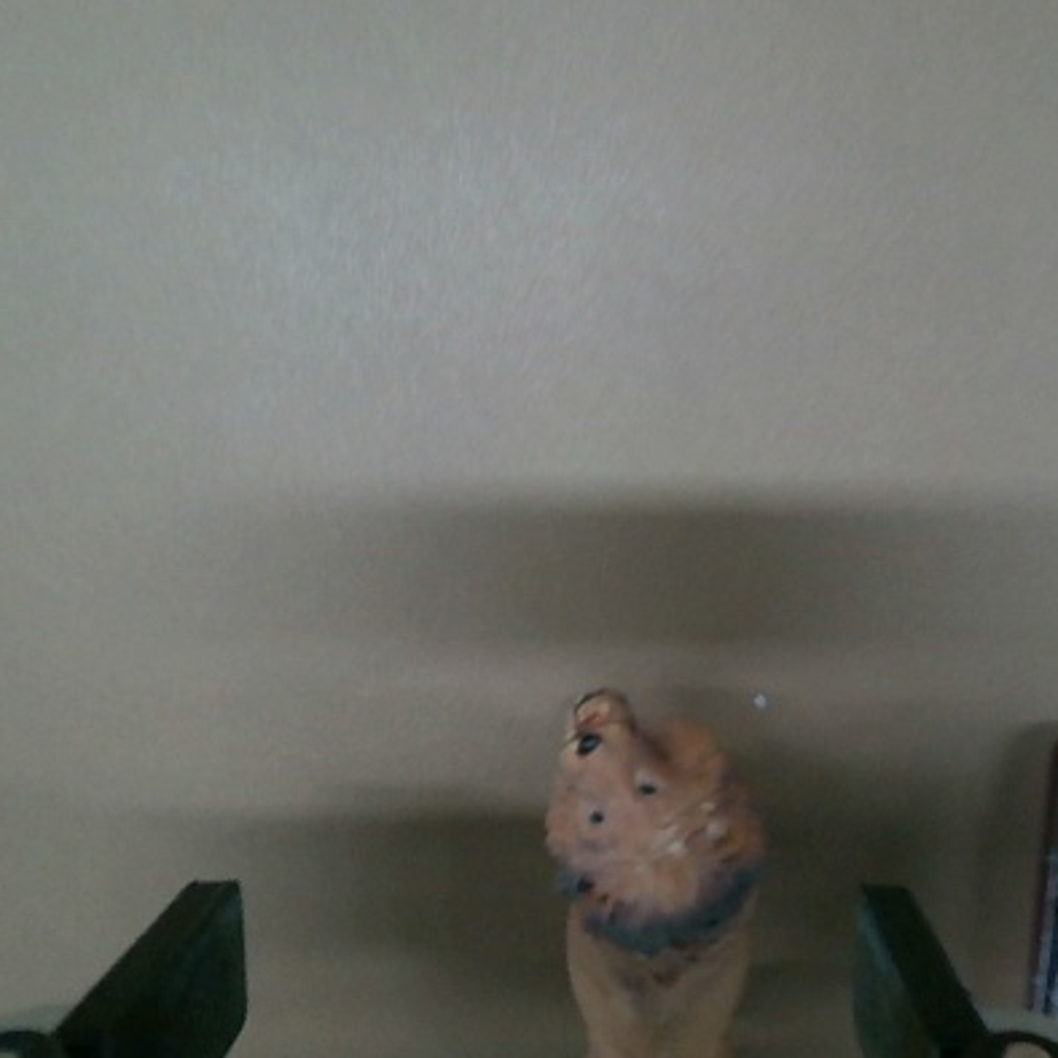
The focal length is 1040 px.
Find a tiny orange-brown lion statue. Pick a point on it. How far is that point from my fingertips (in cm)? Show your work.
Where the fingertips would meet: pixel (552, 910), depth ≈ 16.4 cm
Tiny orange-brown lion statue: pixel (653, 828), depth ≈ 14.9 cm
Ahead = object depth - fingertip depth = 14.9 - 16.4 = -1.5 cm
Right of the fingertips ≈ 1.5 cm
Down from the fingertips ≈ -1.8 cm
Distance = √(ahead² + right² + down²) = √((-1.5)² + 1.5² + (-1.8)²) = 2.8 cm
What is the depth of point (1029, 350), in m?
0.21
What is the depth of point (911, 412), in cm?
20.7
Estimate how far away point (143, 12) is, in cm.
19.6
